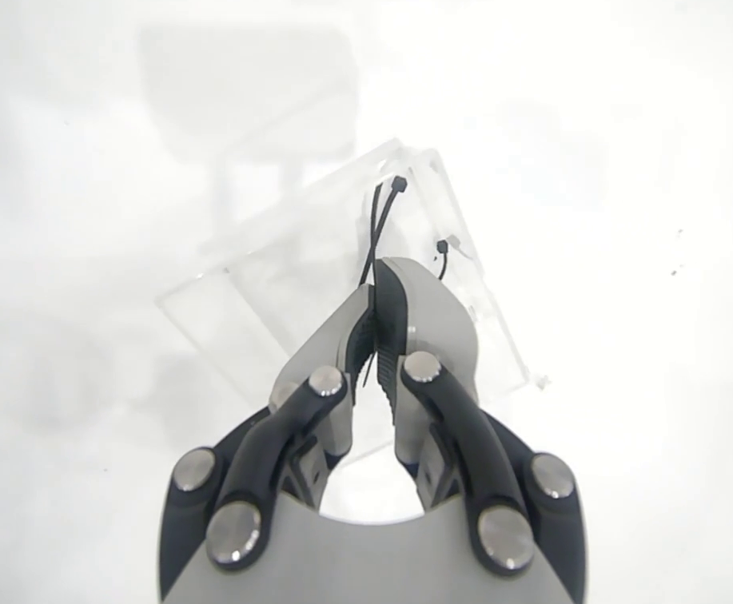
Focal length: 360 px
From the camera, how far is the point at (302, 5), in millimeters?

109 mm

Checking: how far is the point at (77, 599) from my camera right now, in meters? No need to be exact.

0.24 m

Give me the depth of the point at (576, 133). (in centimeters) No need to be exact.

13 cm

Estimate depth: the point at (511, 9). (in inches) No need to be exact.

4 in

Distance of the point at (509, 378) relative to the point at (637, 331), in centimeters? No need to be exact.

7 cm

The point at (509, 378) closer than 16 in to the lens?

yes

